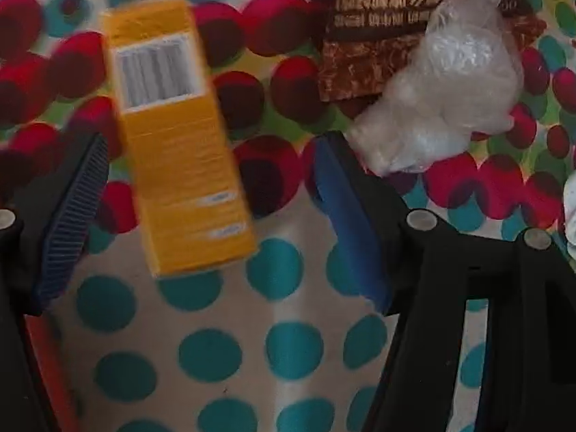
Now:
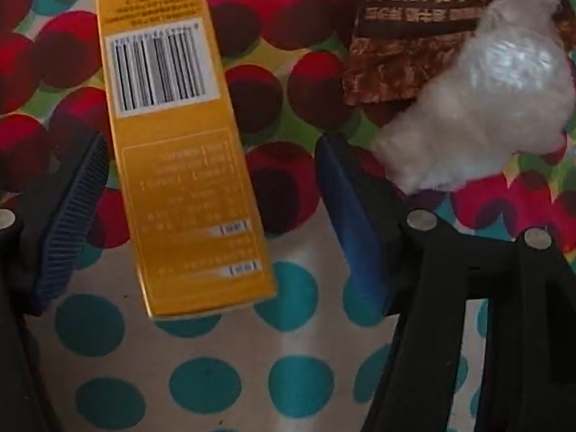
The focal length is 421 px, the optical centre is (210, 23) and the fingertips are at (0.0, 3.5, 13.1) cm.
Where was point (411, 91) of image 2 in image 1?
[379, 87]
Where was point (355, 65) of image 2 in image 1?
[328, 67]
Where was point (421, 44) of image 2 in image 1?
[385, 44]
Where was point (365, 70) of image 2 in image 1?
[337, 70]
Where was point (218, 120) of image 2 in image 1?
[204, 112]
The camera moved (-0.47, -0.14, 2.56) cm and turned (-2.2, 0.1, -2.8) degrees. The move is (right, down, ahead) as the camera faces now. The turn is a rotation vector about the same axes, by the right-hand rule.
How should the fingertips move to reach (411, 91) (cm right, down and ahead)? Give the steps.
Match in image 1: (379, 87)
Lens distortion: too large to triangulate
Estimated depth ~ 14.5 cm
Right of the camera ~ 7.6 cm
Down from the camera ~ 2.6 cm
From the fingertips = (right, down, depth) - fingertips = (7.6, 2.6, 14.5) - (0.0, 3.5, 13.1) = (7.6, -0.9, 1.4) cm
Between the fingers? no
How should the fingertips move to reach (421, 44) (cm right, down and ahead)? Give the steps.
Match in image 1: (385, 44)
Lens distortion: too large to triangulate
Estimated depth ~ 13.9 cm
Right of the camera ~ 7.7 cm
Down from the camera ~ 0.7 cm
From the fingertips = (right, down, depth) - fingertips = (7.7, 0.7, 13.9) - (0.0, 3.5, 13.1) = (7.7, -2.8, 0.8) cm
Between the fingers? no
